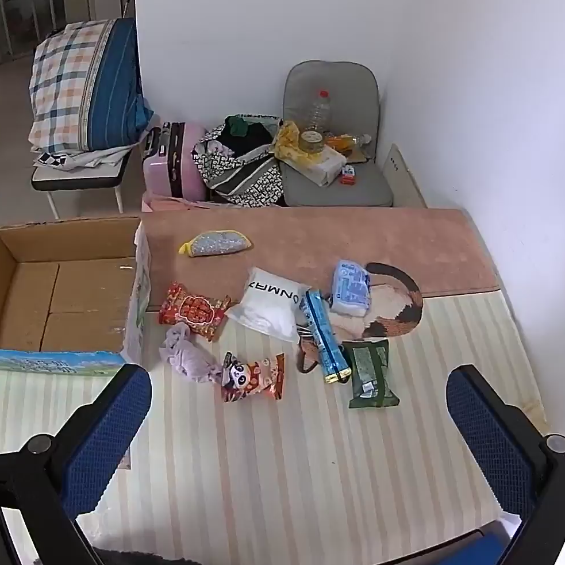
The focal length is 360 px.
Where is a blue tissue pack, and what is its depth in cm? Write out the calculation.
Location: (350, 289)
Edges: (332, 286), (370, 290)
Size in pixels = √((370 - 332)² + (290 - 286)²) = 38 px
Physical size ≈ 7.2 cm
Depth = focal length × physical size / size in pixels = 360 × 7.2 / 38 = 68.2 cm
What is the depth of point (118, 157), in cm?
119.2
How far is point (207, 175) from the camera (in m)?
1.22
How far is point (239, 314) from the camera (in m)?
0.58
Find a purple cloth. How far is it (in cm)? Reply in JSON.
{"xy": [185, 358], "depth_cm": 50.8}
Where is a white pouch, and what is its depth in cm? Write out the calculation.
Location: (269, 304)
Edges: (260, 333), (280, 277)
Size in pixels = √((280 - 260)² + (333 - 277)²) = 59 px
Physical size ≈ 10.1 cm
Depth = focal length × physical size / size in pixels = 360 × 10.1 / 59 = 61.6 cm
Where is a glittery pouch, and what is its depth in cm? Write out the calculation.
Location: (215, 243)
Edges: (181, 246), (249, 240)
Size in pixels = √((249 - 181)² + (246 - 240)²) = 68 px
Physical size ≈ 12.9 cm
Depth = focal length × physical size / size in pixels = 360 × 12.9 / 68 = 68.3 cm
